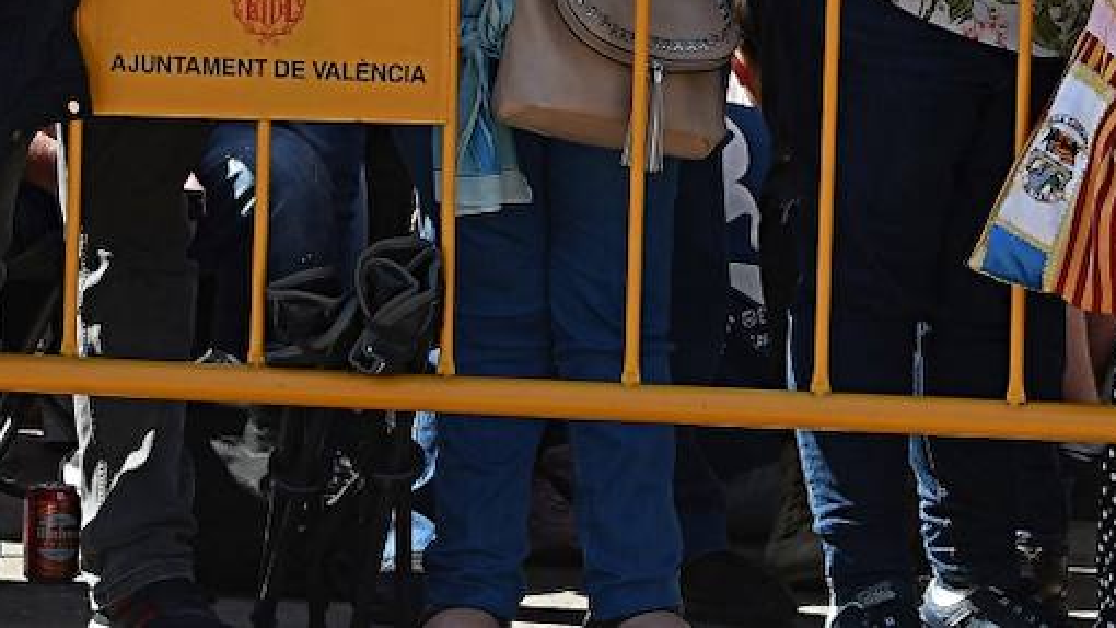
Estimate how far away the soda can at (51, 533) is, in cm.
1146.9
